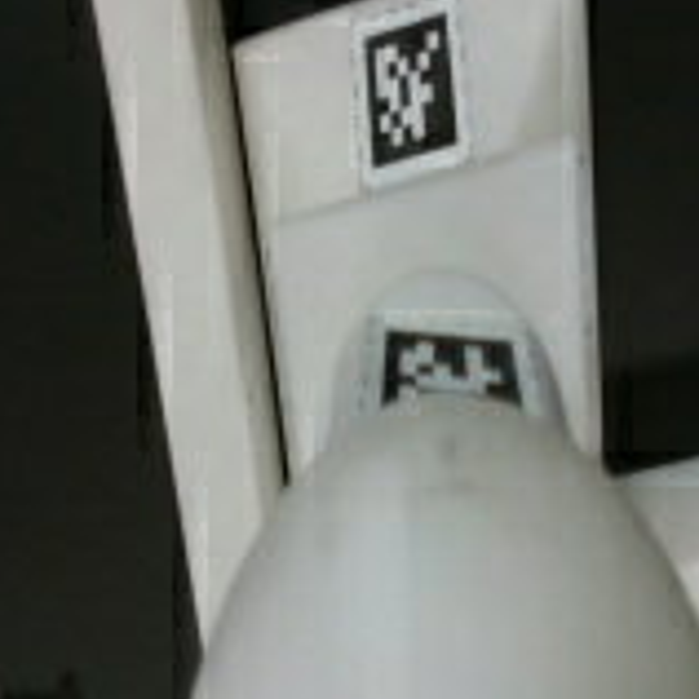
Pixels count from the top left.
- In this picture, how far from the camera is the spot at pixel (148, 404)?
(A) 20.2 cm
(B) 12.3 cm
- (A) 20.2 cm
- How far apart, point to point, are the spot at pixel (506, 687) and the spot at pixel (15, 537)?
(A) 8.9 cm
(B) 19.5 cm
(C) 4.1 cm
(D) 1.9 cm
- (B) 19.5 cm
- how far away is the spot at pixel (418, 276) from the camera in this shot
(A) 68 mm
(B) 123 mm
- (B) 123 mm
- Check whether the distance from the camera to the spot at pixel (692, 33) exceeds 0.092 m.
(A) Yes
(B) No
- (A) Yes
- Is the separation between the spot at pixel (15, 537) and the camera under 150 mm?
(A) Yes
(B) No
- (B) No
